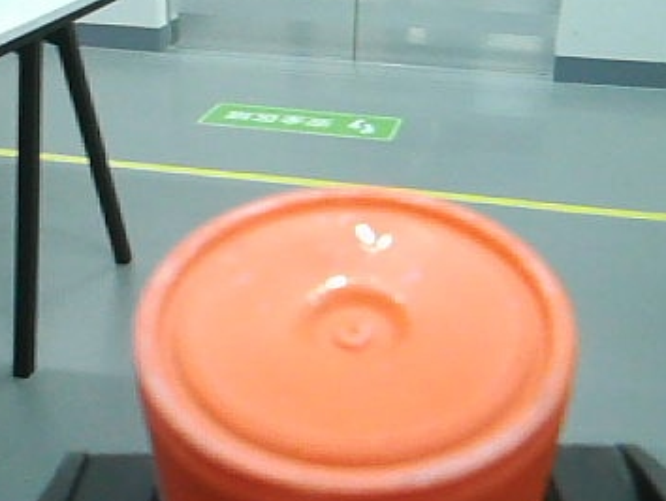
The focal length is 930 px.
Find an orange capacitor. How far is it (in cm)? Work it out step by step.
Position in the image: (354, 404)
Edge pixels: (155, 463), (554, 463)
Apparent size = 554 − 155 = 399 px
True size ≈ 3.7 cm
Distance = focal length × true size ÷ apparent size = 930 × 3.7 ÷ 399 = 8.6 cm
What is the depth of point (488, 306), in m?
0.090
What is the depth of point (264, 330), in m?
0.088
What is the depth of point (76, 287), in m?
2.250
